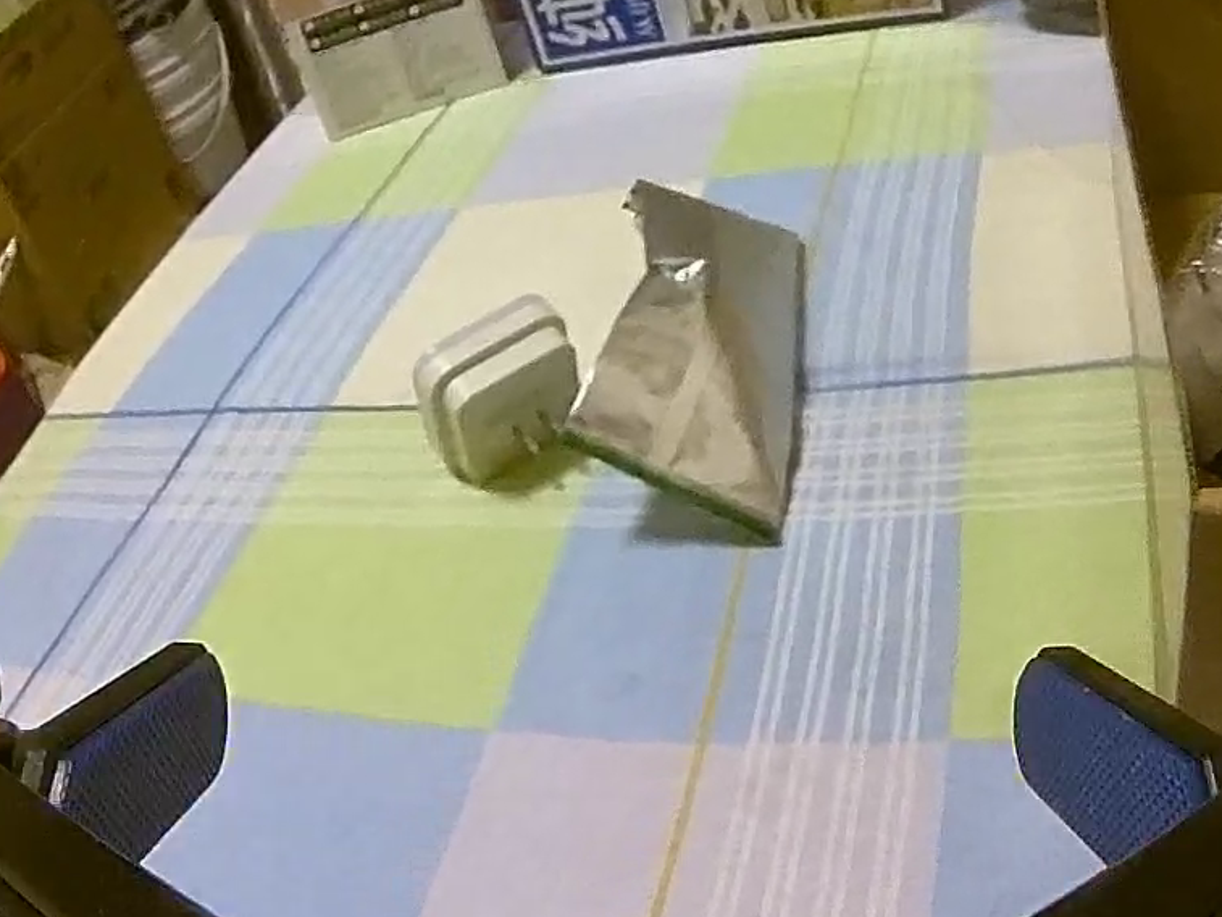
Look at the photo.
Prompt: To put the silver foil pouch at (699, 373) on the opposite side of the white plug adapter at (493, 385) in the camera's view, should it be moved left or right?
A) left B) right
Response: A

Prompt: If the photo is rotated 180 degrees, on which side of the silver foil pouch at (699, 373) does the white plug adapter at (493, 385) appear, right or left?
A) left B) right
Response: B

